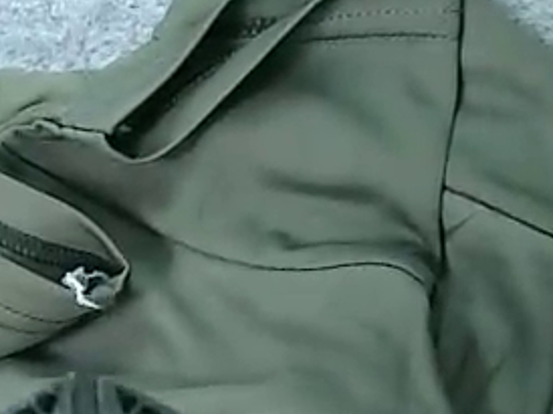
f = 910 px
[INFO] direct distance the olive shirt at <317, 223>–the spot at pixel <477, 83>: 5.2 cm
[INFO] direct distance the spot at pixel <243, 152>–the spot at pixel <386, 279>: 5.4 cm
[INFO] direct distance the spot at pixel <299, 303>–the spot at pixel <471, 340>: 4.1 cm
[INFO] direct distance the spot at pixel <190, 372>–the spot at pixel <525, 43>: 11.7 cm
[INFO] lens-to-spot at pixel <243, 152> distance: 24.7 cm
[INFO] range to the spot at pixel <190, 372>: 23.8 cm
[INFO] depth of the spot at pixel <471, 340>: 22.4 cm
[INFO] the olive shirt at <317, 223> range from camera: 24.0 cm
